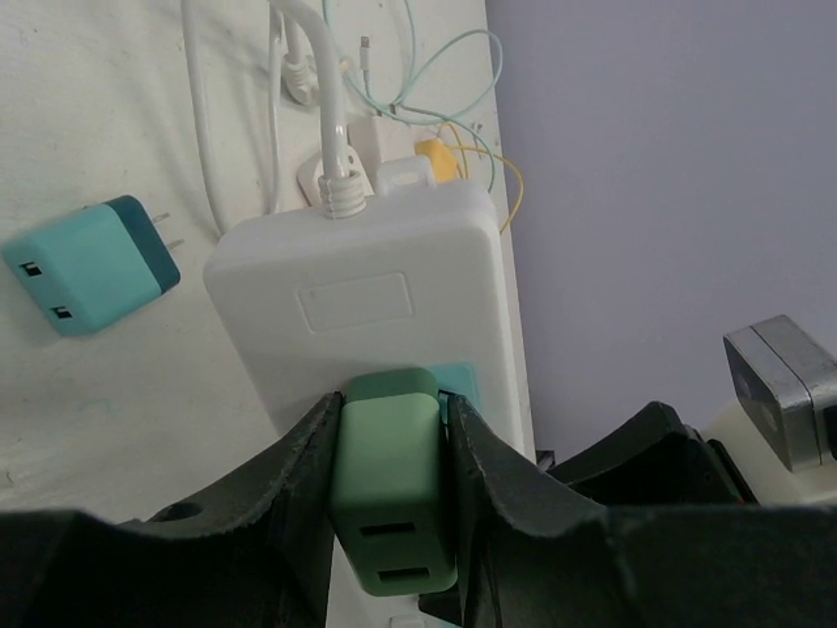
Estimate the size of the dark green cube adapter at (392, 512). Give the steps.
Physical size: about 5.6 cm
Opposite edges: (382, 373), (398, 595)
Apparent size = sqrt((398 - 382)^2 + (595 - 373)^2) = 223 px
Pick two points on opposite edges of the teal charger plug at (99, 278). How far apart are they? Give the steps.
Physical size: about 4.0 cm
Opposite edges: (65, 217), (120, 316)
Apparent size = sqrt((120 - 65)^2 + (316 - 217)^2) = 113 px
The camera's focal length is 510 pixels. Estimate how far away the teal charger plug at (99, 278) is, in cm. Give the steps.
Distance = focal length * physical size / apparent size = 510 * 4.0 / 113 = 18.1 cm
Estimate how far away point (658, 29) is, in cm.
64.4
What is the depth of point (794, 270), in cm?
60.1
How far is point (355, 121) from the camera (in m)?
0.385
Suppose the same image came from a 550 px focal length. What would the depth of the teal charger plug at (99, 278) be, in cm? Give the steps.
Distance = focal length * physical size / apparent size = 550 * 4.0 / 113 = 19.5 cm
